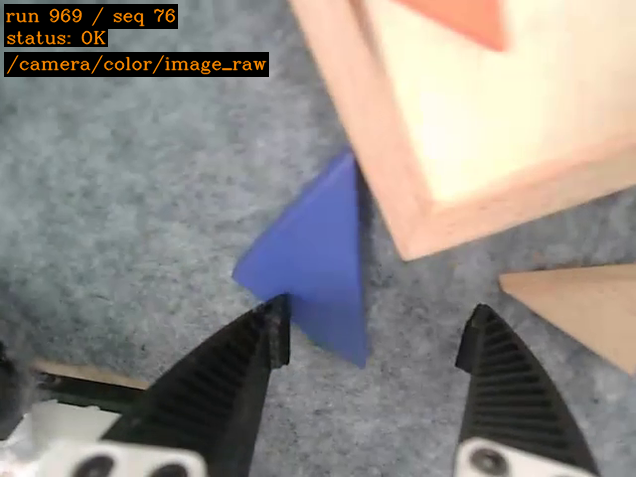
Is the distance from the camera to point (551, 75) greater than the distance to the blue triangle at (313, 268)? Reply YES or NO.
NO
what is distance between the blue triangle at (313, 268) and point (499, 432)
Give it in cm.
5.5 cm
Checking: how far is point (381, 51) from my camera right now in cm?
9.3 cm
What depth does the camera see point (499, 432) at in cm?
8.1 cm
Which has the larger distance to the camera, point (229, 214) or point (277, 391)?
Point (277, 391)
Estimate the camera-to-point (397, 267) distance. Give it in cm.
12.2 cm
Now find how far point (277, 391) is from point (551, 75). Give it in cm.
11.6 cm
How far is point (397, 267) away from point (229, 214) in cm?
4.7 cm
